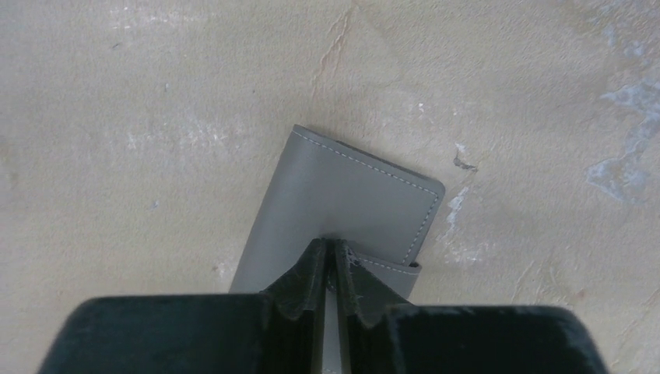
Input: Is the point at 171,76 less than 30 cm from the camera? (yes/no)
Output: Yes.
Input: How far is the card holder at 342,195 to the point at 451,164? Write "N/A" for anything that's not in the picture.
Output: 5.6 cm.
